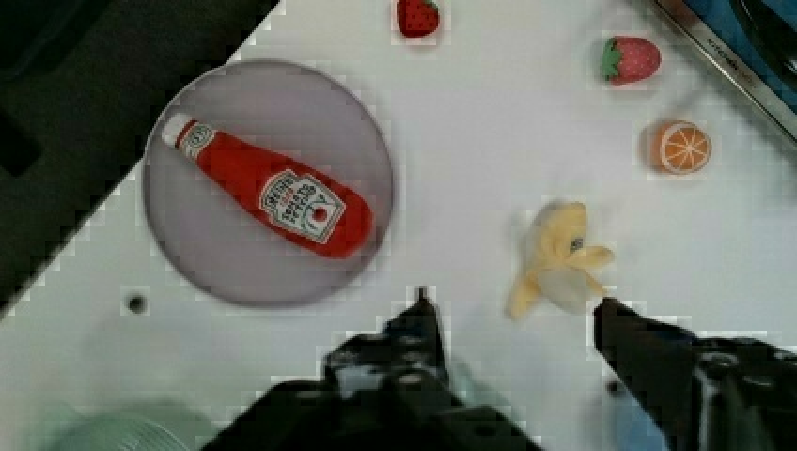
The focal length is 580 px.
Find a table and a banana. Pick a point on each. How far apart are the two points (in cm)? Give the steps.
Table: pixel (470, 139), depth ≈ 60.1 cm
Banana: pixel (561, 262), depth ≈ 60.3 cm
Offset in the image plane ≈ 15.8 cm
Depth offset = 60.3 - 60.1 = 0.2 cm
Total distance = sqrt(offset in the image plane^2 + depth offset^2) = sqrt(15.8^2 + 0.2^2) = 15.8 cm
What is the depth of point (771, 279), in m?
0.616
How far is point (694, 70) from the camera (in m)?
0.613
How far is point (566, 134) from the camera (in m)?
0.605
